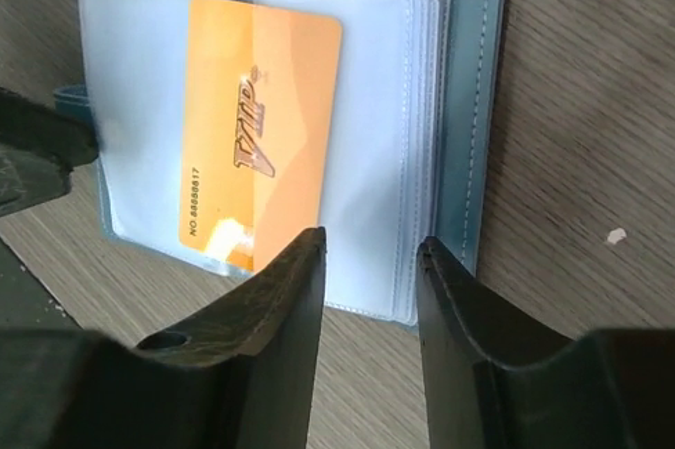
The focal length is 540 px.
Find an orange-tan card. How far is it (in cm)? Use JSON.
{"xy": [260, 64], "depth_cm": 16.0}
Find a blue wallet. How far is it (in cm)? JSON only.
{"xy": [451, 11], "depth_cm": 13.9}
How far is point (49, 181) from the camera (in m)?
0.17
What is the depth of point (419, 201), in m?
0.15
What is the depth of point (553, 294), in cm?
15.1
